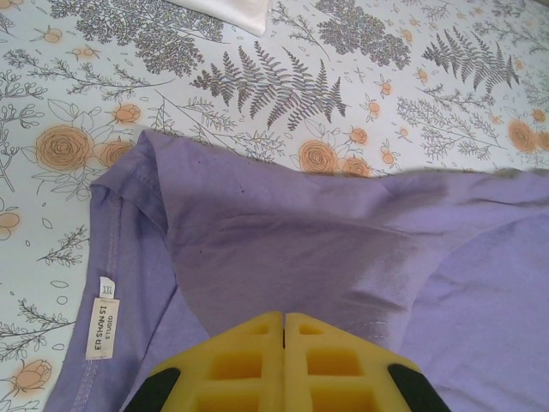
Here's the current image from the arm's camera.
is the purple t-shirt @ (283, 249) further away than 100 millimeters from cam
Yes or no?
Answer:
yes
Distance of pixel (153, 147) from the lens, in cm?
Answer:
around 26.7 centimeters
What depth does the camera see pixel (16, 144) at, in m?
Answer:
around 0.251 meters
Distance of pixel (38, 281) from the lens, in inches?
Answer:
around 9.0 inches
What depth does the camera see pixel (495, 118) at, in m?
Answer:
around 0.416 meters
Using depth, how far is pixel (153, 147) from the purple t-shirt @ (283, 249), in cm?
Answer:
around 13.3 centimeters
